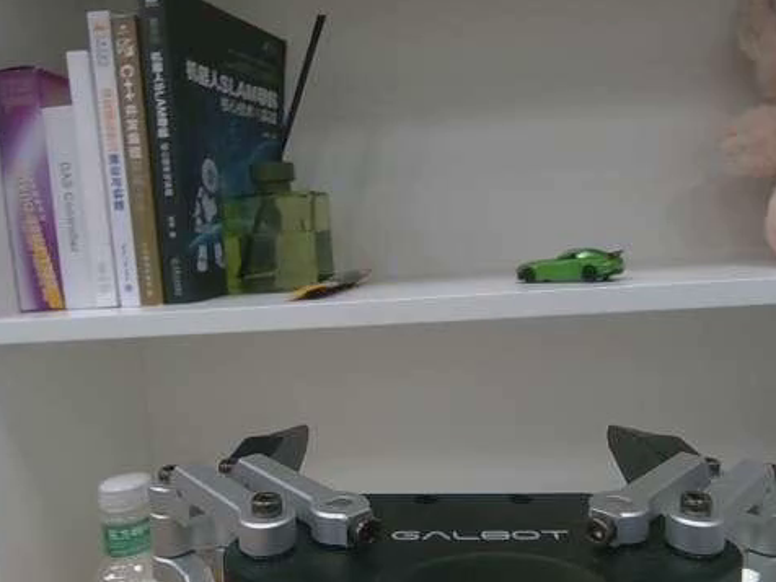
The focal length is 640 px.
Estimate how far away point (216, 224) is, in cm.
56.6
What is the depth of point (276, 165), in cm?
57.2
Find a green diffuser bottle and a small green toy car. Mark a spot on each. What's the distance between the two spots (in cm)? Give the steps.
Green diffuser bottle: at (277, 229), depth ≈ 57.2 cm
Small green toy car: at (584, 264), depth ≈ 47.3 cm
Gap across the image ≈ 25.2 cm
Depth gap = 57.2 − 47.3 = 9.9 cm
Straight-line distance = √(gap across the image² + depth gap²) = √(25.2² + 9.9²) = 27.1 cm
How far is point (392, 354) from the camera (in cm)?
70.2
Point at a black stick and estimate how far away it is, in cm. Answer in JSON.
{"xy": [320, 20], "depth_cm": 57.6}
